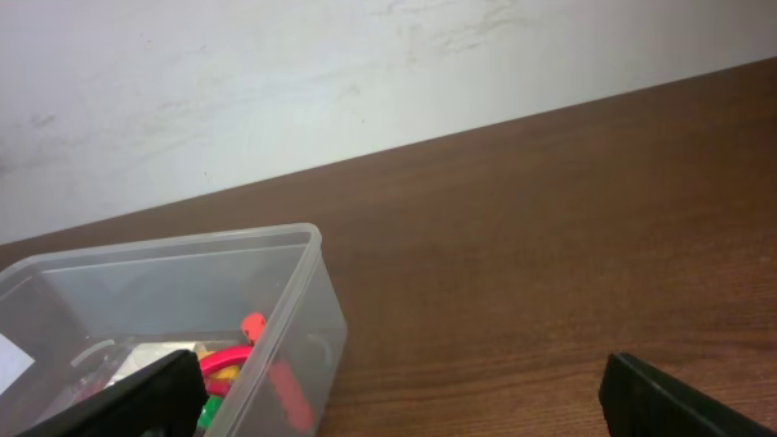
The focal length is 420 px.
### How much farther forward along the gripper's axis is the container at pixel (95, 303) than the fingertips in millimetres? Leave out the unit.
246

### Could you work out how far sideways the hand needs to shift to line up with the container at pixel (95, 303) in millimetres? Leave out the unit. Use signs: + is left.
+286

